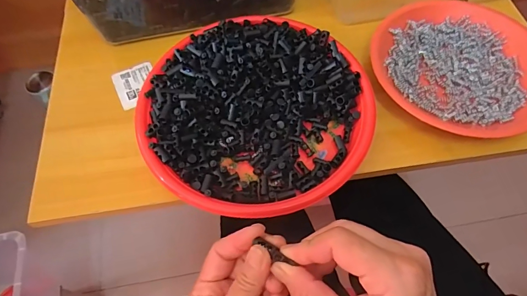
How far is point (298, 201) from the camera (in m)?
0.357
